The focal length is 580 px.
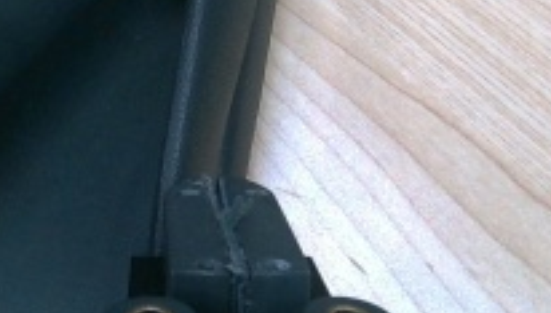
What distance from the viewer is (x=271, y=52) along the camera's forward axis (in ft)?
0.589

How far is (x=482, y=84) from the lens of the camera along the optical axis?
0.174 meters

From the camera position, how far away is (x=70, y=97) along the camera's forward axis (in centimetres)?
17.2

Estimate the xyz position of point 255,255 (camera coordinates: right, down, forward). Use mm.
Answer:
(-3, 14, 84)

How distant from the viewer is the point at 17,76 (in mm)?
173

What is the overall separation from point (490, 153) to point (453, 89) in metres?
0.021

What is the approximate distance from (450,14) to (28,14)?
130 mm

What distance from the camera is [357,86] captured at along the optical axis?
0.570 ft

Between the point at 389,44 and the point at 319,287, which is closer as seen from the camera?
the point at 319,287

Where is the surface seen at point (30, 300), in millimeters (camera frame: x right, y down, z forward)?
(-64, 38, 143)

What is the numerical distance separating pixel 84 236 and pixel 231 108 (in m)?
0.054

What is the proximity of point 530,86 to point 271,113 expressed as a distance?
0.070 m

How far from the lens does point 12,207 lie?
0.156 m

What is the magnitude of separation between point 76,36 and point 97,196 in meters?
0.056

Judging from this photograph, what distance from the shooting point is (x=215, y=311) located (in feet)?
0.260

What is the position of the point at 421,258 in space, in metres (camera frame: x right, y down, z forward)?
(0.035, 0.025, 0.150)

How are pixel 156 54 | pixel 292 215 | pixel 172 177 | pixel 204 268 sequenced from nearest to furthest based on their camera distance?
pixel 204 268 → pixel 172 177 → pixel 292 215 → pixel 156 54

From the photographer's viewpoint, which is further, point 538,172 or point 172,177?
point 538,172

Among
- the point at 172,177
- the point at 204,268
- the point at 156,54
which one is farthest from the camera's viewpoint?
the point at 156,54

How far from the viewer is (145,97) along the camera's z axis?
0.174 m

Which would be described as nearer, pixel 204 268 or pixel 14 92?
pixel 204 268

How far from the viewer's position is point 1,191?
157mm

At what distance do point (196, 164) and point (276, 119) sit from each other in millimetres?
40
